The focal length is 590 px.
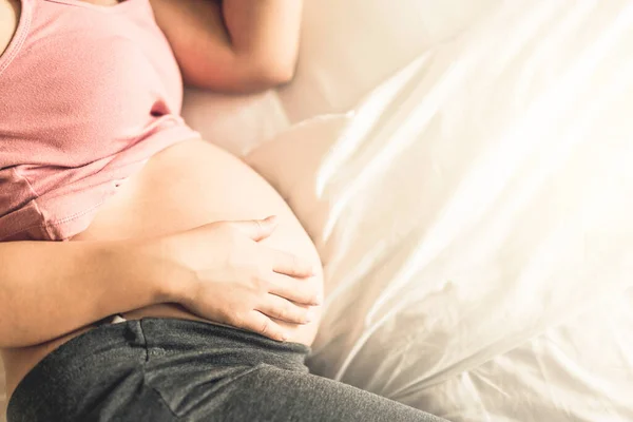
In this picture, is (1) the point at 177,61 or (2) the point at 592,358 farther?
(1) the point at 177,61

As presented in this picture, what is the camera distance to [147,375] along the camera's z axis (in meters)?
0.60

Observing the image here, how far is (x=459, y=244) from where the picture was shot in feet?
2.44

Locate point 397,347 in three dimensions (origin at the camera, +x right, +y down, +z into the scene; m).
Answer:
(0.10, 0.17, 0.74)

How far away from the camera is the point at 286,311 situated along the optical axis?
705 millimetres

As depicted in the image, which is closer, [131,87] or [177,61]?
[131,87]

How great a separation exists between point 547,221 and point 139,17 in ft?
1.97

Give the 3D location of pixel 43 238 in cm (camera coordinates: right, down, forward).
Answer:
(-31, 3, 68)

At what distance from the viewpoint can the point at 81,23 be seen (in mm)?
710

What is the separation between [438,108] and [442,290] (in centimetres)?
25

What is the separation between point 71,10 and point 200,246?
12.9 inches

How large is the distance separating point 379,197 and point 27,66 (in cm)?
45

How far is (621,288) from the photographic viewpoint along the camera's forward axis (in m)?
0.71

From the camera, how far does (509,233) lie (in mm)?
740

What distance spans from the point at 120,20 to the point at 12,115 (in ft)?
0.65

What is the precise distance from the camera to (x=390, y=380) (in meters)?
0.74

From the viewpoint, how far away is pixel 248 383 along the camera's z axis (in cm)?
62

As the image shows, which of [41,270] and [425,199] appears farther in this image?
[425,199]

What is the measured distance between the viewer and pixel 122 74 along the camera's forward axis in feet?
2.36

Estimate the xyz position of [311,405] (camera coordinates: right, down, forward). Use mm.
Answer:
(-5, 199, 608)

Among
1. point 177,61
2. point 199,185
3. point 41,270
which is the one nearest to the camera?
point 41,270

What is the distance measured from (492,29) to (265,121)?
0.35 metres

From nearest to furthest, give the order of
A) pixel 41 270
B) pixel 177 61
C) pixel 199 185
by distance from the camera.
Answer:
pixel 41 270 < pixel 199 185 < pixel 177 61
